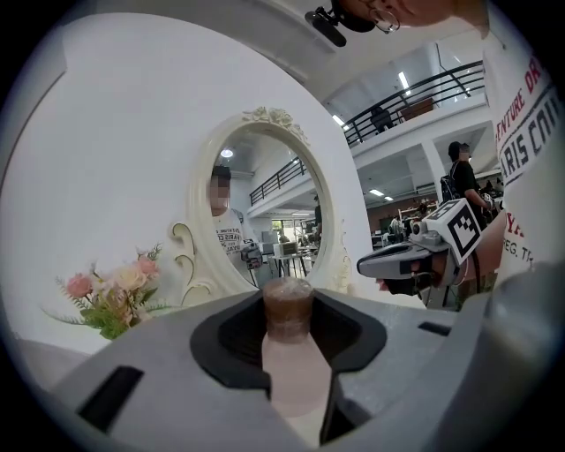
**Question:** For the surface at 401,272 and the spot near 289,328, whose distance to the camera is larger?
**Answer:** surface at 401,272

**Question:** Which lies at the greater depth: the surface at 334,158 or the surface at 288,137?
**Answer:** surface at 334,158

**Question:** Give me the depth of the surface at 403,205. (Unit: cm) Number only.
**Answer:** 513.1

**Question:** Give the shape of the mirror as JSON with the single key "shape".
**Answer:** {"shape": "oval"}

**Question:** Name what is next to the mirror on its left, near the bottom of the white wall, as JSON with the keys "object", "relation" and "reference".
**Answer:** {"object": "bunch of flowers", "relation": "next to", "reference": "mirror"}

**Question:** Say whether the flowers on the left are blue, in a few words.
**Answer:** No, they aren't blue.

**Question:** Which one is more distant from the lens: the surface at 307,152 or the surface at 406,194?
**Answer:** surface at 406,194

